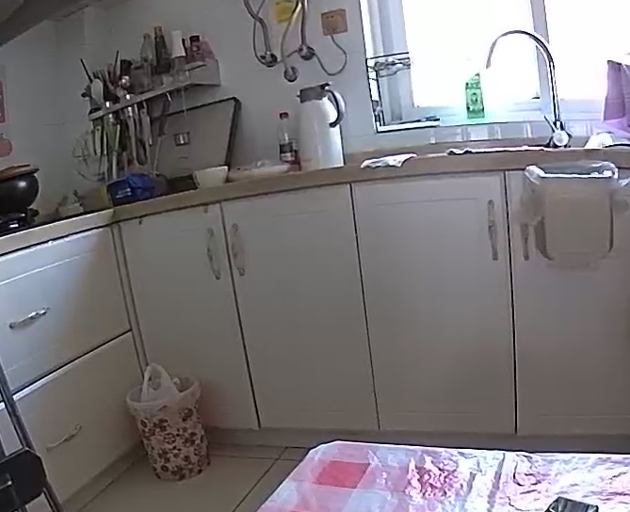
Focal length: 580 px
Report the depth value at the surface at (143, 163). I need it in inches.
81.1 inches

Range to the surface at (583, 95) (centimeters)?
167.5 centimeters

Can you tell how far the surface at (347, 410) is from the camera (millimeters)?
1539 millimeters

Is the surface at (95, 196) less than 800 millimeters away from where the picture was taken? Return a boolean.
False

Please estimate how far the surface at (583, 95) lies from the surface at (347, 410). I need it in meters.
1.233 meters

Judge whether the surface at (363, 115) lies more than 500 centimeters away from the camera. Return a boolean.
False

